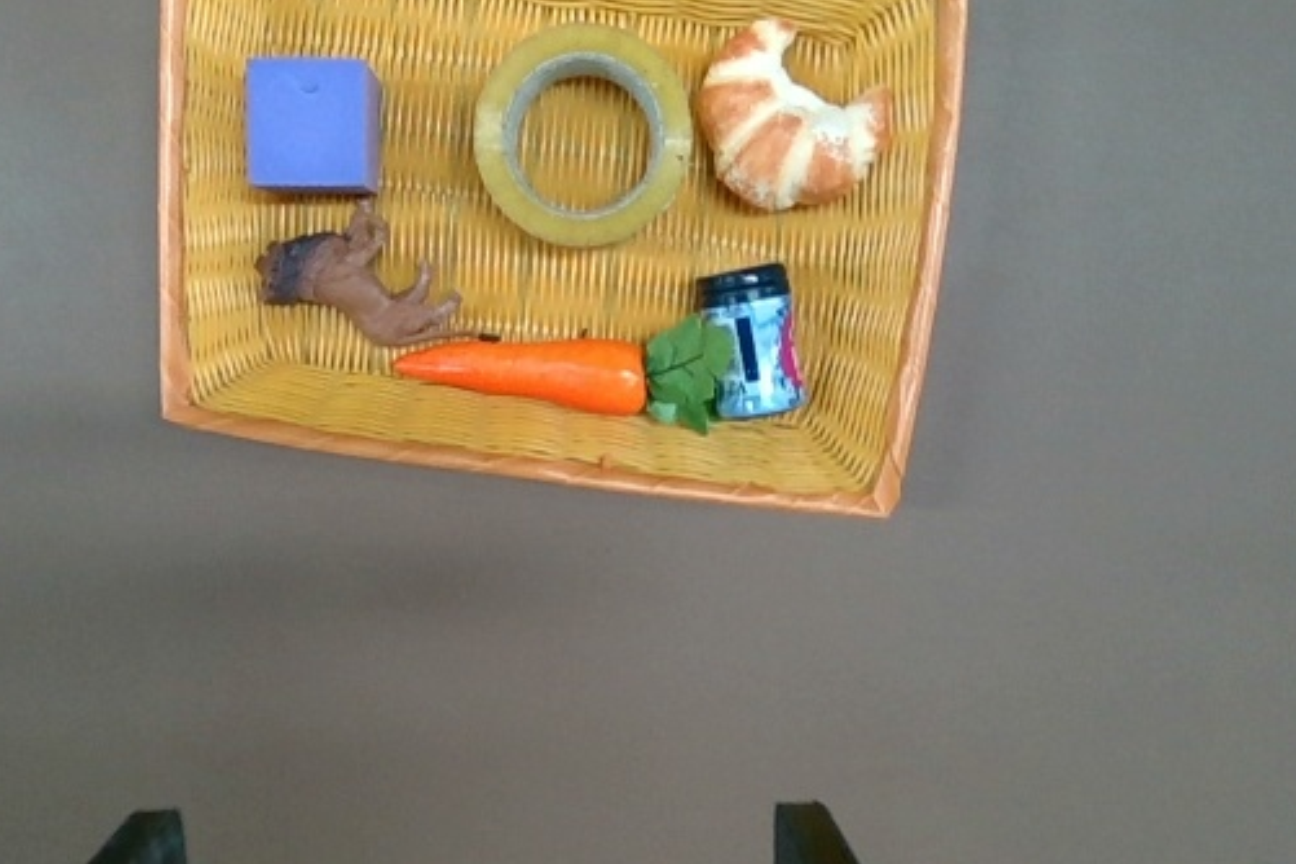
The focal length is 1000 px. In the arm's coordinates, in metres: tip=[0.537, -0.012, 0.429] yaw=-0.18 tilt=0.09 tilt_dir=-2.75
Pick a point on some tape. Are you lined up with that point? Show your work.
Tape: at (609, 53)
Going straight down, the gripper lands at: (575, 452)
Offset right in the image ≈ 0.019 m
Offset up in the image ≈ 0.203 m
Image right, in the arm's axes = (cos(yaw), sin(yaw)) = (cos(-0.18), sin(-0.18)) = (0.984, -0.179)
Image up, in the arm's axes = (-sin(yaw), cos(yaw)) = (0.179, 0.984)
Move = offset right · image right + offset up · image up = 0.019 · (0.984, -0.179) + 0.203 · (0.179, 0.984) = (0.055, 0.196) m
New position = tip + move = (0.537, -0.012) + (0.055, 0.196) = (0.592, 0.184) m
Distance to move = √(0.055² + 0.196²) = 0.204 m
Lined up (within 0.02 m)? 0.204 ≥ 0.02, so no
